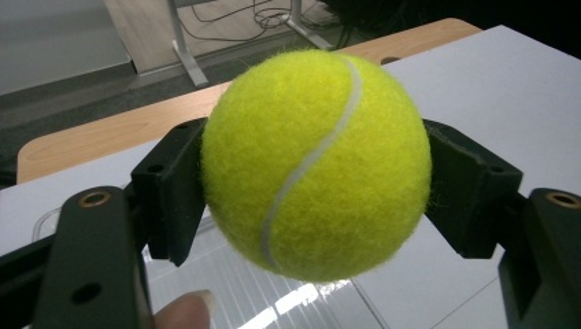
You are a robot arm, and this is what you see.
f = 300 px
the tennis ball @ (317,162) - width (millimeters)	68
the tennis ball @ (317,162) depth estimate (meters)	0.07
